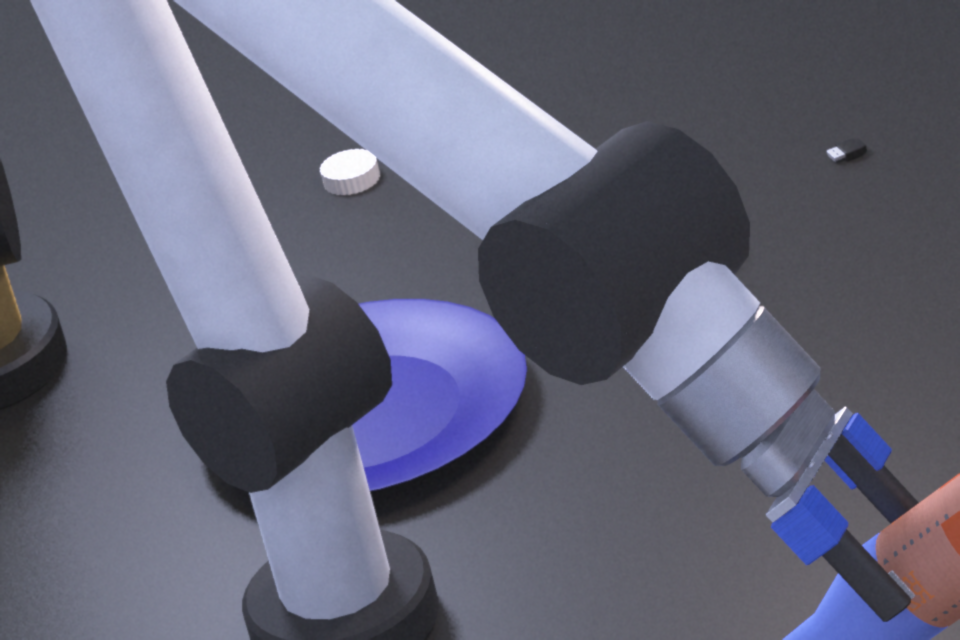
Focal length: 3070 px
Let me know the depth of the cap near (350, 172).
251 cm
Depth estimate for point (79, 606), please.
211 cm
Could you estimate how far point (407, 49) is from the camera?
162 cm
Give the depth of the plug near (848, 150) relative to the camera.
240 cm
Along the viewing direction, how far away is point (26, 408)?
233 cm
